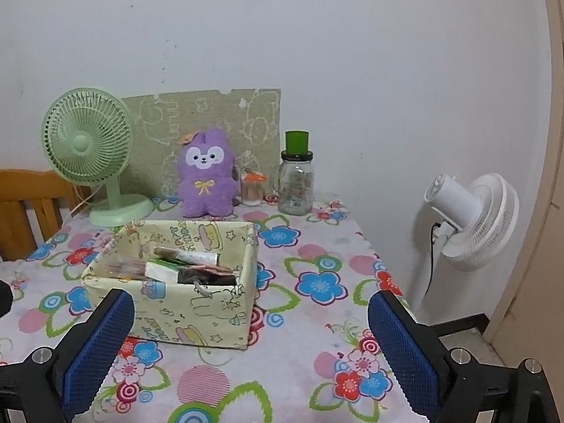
If you're looking at the white fan in the image and want to look at the purple plush toy next, which way do you shift your gaze, left or right?
left
Pushing the white fan in a straight line until it touches the purple plush toy: which way does the white fan travel in the camera's view, left or right?
left
